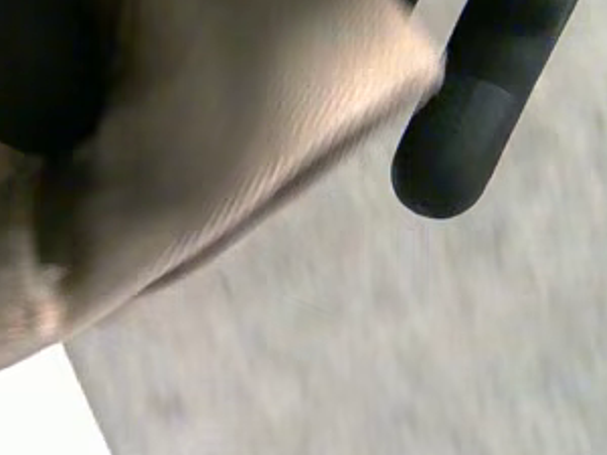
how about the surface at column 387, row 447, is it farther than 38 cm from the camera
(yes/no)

Yes.

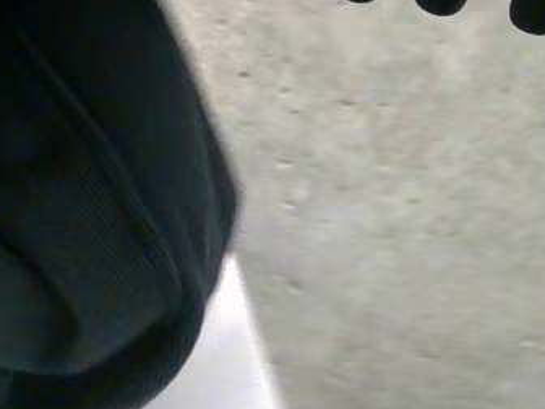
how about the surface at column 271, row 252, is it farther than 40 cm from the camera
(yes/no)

Yes.

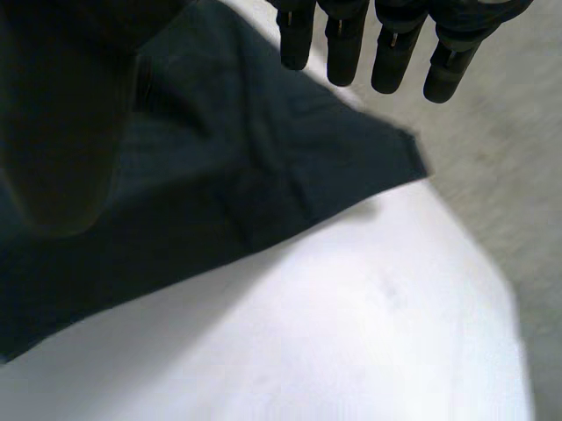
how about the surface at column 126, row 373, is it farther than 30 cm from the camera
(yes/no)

No.

